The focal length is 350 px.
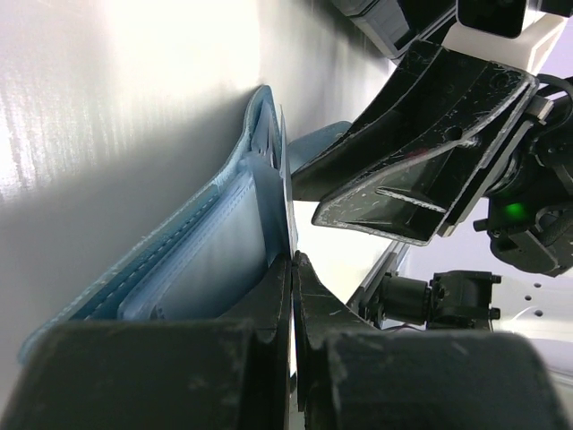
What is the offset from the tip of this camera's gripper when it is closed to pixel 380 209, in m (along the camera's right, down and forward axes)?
(0.046, -0.023, 0.036)

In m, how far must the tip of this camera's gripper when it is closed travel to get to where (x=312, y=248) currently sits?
0.116

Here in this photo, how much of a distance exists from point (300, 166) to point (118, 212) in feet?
0.367

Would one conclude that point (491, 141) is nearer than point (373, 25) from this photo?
Yes

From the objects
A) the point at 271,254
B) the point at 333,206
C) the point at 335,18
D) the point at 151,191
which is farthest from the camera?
the point at 335,18

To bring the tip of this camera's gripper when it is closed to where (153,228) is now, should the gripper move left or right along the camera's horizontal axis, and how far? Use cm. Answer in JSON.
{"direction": "left", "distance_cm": 5.0}

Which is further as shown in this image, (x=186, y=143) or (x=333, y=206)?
(x=333, y=206)

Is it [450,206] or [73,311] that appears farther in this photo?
[450,206]

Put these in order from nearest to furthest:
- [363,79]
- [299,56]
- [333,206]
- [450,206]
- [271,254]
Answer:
[271,254]
[333,206]
[450,206]
[299,56]
[363,79]

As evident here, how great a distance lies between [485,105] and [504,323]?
32.8cm

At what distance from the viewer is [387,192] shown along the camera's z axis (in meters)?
0.177

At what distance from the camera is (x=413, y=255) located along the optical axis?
800mm

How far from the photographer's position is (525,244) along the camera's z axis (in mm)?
266

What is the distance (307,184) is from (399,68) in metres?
0.091

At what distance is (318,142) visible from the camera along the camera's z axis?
20.6 cm

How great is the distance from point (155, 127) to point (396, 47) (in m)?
0.244

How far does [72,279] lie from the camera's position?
0.326ft

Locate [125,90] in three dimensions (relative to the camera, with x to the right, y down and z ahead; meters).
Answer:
(-0.051, -0.039, 0.107)

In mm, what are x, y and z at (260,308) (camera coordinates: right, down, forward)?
(-7, 23, 86)

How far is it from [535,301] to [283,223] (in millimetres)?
393

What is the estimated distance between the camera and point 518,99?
16.9 cm

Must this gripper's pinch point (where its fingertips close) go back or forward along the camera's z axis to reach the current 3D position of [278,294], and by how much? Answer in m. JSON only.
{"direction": "back", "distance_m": 0.053}

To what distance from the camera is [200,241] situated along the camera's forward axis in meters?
0.110

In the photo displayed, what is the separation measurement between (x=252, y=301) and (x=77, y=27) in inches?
3.40

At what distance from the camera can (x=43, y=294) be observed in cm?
9.2

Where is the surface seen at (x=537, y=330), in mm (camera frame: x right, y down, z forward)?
(276, 128, 387)

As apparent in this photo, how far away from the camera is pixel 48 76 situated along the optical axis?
87 millimetres
